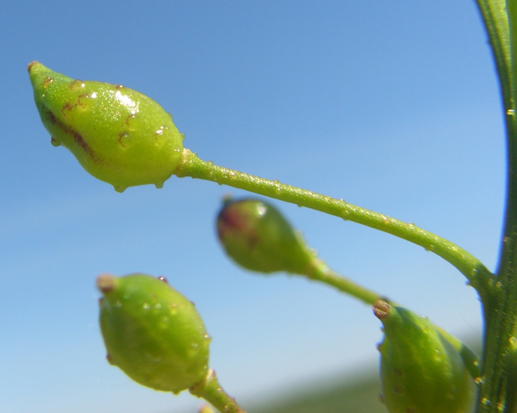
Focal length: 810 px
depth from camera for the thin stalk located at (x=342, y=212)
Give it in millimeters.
About 33 mm from the camera.

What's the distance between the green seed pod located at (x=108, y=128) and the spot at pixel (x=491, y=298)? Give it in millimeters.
Around 17 mm, point to point.

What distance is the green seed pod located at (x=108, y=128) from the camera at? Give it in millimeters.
About 35 mm from the camera.

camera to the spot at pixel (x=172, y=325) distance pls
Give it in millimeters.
The depth is 32 mm.

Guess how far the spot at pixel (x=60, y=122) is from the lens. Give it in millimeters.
36 mm or so.

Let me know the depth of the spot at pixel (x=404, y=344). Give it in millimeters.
That's 33 mm.

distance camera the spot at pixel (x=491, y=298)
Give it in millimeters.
It's roughly 31 mm from the lens.

